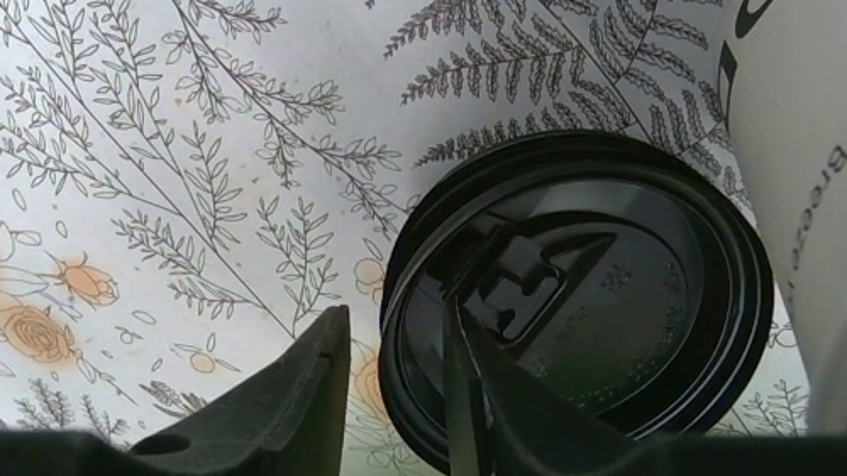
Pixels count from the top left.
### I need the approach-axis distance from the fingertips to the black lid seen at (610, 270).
1.2 cm

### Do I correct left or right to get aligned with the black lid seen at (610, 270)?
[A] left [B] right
B

